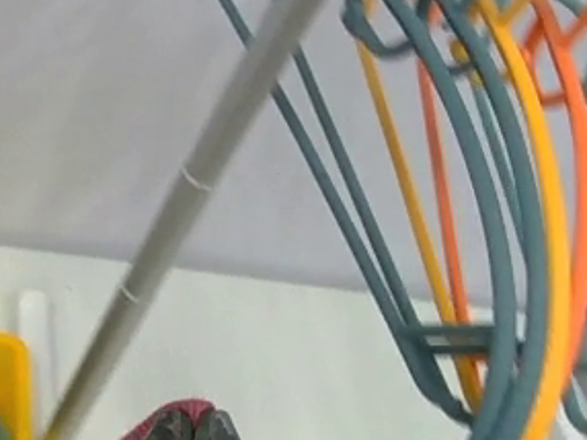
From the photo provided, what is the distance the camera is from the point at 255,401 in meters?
0.79

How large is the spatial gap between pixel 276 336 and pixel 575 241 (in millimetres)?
557

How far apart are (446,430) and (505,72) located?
1.949 feet

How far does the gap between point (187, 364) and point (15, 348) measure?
0.656 feet

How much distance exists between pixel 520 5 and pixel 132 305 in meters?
0.26

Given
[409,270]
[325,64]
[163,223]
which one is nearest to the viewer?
[163,223]

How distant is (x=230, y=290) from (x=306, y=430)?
0.18 metres

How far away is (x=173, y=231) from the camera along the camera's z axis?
1.445ft

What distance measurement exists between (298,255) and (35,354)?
342 mm

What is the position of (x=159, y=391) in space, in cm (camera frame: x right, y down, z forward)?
(-12.8, 16.4, 74.7)

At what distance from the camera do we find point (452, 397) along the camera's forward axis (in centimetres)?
34.6

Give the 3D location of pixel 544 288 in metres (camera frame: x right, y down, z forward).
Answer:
(0.095, 0.027, 0.318)

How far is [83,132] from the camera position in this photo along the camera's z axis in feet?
2.38

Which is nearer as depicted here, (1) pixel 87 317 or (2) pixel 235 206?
(1) pixel 87 317

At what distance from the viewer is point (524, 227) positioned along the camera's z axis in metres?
0.33

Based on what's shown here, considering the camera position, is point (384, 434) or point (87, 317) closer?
point (87, 317)

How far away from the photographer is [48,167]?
0.74m

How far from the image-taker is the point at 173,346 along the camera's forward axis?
79.5 centimetres

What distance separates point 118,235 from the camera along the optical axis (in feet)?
2.73

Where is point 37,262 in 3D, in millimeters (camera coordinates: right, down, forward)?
(-259, 42, 791)

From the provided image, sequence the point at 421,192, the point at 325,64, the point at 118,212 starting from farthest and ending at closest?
the point at 421,192 → the point at 118,212 → the point at 325,64

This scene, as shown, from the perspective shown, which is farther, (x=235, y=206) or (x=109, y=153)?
(x=235, y=206)

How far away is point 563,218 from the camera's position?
33.7cm
